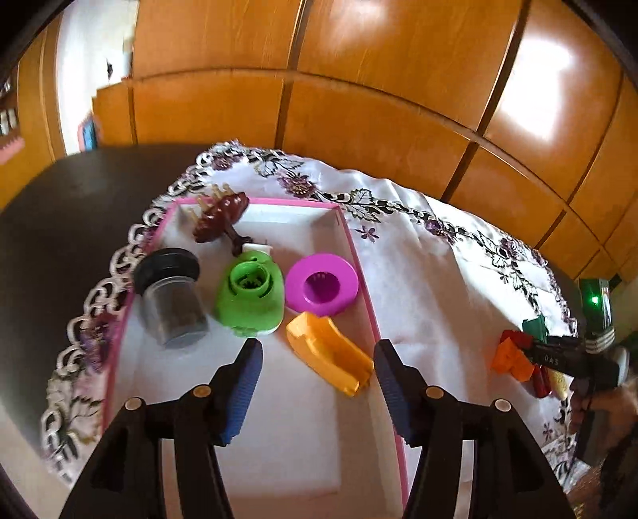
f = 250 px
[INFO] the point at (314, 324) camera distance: 17.4 cm
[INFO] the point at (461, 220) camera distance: 40.9 cm
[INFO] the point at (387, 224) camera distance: 32.3 cm
